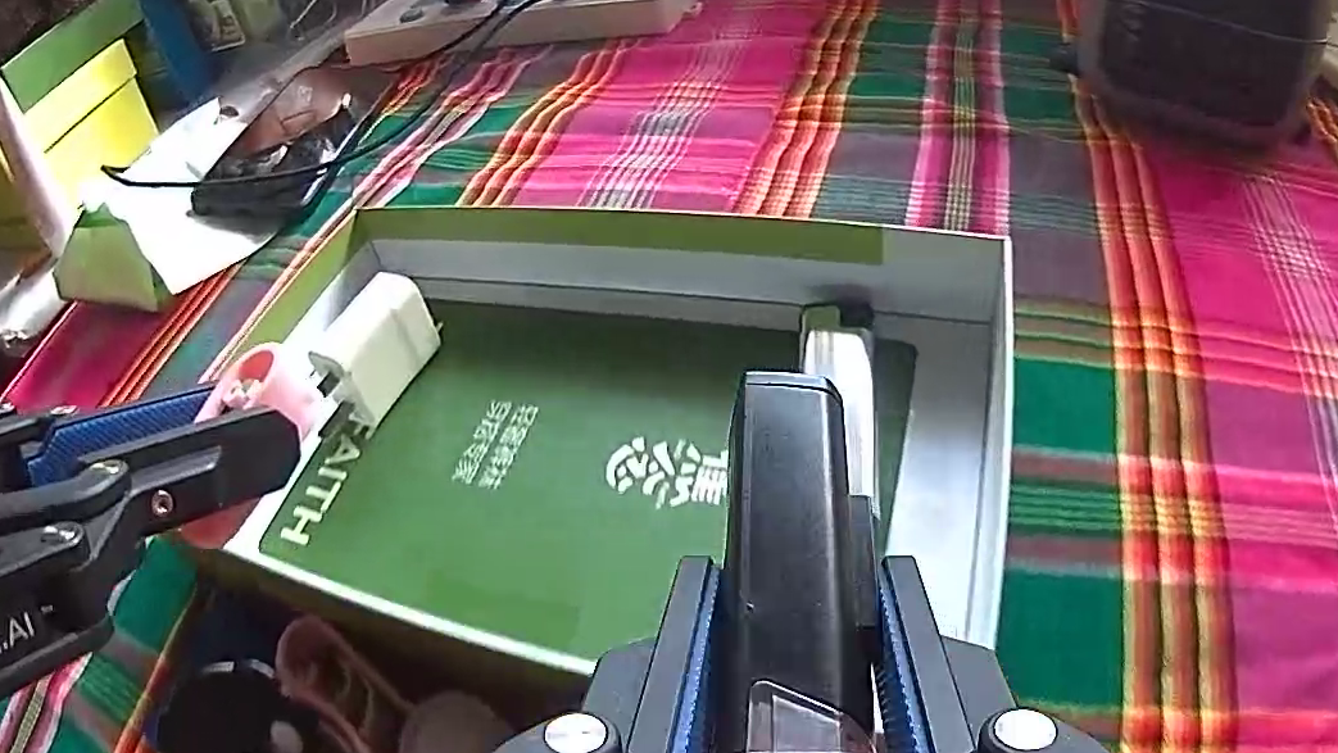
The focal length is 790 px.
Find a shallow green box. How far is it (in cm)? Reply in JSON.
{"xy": [928, 262], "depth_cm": 23.5}
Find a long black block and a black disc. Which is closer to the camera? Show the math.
Long black block: pixel (794, 536), depth ≈ 11.2 cm
Black disc: pixel (222, 715), depth ≈ 14.5 cm
Compare the depths: 11.2 < 14.5
Closer to the camera: long black block
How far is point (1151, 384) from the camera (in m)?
0.228
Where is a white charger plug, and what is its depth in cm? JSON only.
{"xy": [379, 334], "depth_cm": 22.6}
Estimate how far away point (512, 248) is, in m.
0.267
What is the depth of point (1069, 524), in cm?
19.8
